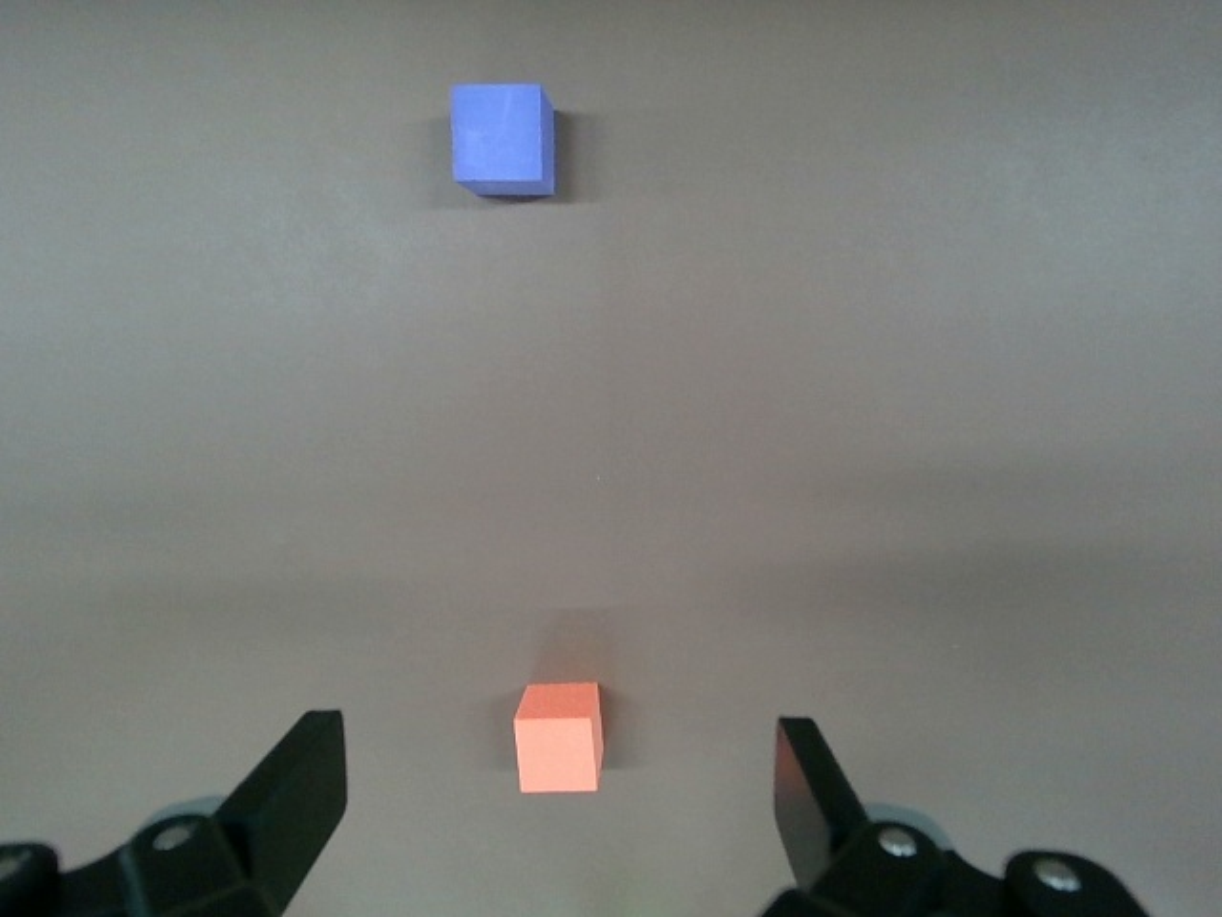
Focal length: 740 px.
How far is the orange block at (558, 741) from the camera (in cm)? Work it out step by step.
True size ≈ 8.2 cm
Endpoints: (556, 685), (560, 792)
Apparent size = √((560 − 556)² + (792 − 685)²) = 107 px
Depth = focal length × true size ÷ apparent size = 740 × 8.2 ÷ 107 = 56.7 cm
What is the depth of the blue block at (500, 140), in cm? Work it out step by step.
True size ≈ 6.6 cm
Endpoints: (453, 140), (552, 140)
Apparent size = 552 − 453 = 99 px
Depth = focal length × true size ÷ apparent size = 740 × 6.6 ÷ 99 = 49.3 cm
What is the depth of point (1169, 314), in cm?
54.0
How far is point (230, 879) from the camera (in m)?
0.102
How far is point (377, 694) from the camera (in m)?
0.634
